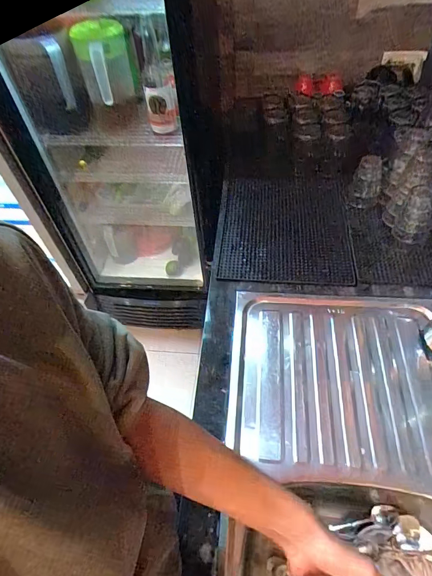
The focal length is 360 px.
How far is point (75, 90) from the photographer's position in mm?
931

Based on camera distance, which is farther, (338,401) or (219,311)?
(219,311)

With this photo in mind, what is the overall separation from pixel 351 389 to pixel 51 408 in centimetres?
53.7

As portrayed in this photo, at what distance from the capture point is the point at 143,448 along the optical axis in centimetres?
41.5

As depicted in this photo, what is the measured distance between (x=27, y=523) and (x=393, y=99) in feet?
3.942

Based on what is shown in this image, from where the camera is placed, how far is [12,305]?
258 millimetres

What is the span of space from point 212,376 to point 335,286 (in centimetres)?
32.4

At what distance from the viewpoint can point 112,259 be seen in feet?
5.050

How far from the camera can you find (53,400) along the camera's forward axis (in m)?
0.259

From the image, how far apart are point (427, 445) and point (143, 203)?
106.5 centimetres

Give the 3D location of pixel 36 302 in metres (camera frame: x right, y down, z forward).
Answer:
(-0.129, 0.010, 0.261)

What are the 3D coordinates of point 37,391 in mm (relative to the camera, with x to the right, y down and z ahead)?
(-122, 70, 246)

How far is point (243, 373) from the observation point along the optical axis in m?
0.694

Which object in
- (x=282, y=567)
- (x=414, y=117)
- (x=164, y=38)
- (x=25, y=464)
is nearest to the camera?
(x=25, y=464)

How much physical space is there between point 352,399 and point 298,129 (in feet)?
2.431

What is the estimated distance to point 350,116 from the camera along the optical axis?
1081 mm

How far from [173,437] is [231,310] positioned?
14.24 inches

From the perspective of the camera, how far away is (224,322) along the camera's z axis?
727 mm

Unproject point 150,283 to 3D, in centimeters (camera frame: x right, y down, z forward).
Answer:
(-27.4, -2.0, 152.1)

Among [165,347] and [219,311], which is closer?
[219,311]

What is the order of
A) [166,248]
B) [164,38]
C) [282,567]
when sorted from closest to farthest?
[282,567]
[164,38]
[166,248]

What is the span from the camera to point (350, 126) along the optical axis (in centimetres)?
109.5

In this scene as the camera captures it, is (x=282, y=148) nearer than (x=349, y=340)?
No
